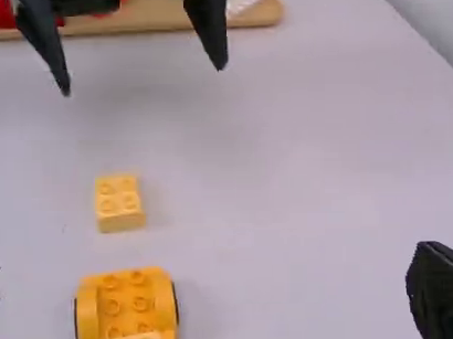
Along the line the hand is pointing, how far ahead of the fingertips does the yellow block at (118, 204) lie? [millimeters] 177 millimetres
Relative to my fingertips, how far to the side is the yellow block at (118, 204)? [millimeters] 61 millimetres left
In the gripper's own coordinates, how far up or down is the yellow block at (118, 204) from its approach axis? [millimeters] 122 millimetres down
